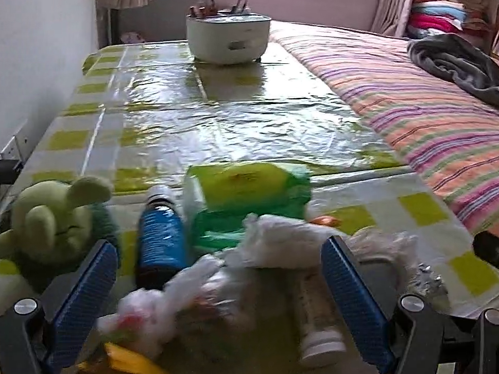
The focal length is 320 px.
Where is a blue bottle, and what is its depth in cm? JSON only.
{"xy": [160, 243], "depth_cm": 23.2}
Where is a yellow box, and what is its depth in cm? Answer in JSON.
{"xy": [132, 372], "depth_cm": 13.1}
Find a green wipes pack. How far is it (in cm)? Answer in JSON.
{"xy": [245, 191], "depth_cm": 30.1}
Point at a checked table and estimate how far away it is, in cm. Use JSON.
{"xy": [219, 112], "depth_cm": 52.9}
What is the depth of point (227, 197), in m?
0.299
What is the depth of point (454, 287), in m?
0.227
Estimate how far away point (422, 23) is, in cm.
213.3
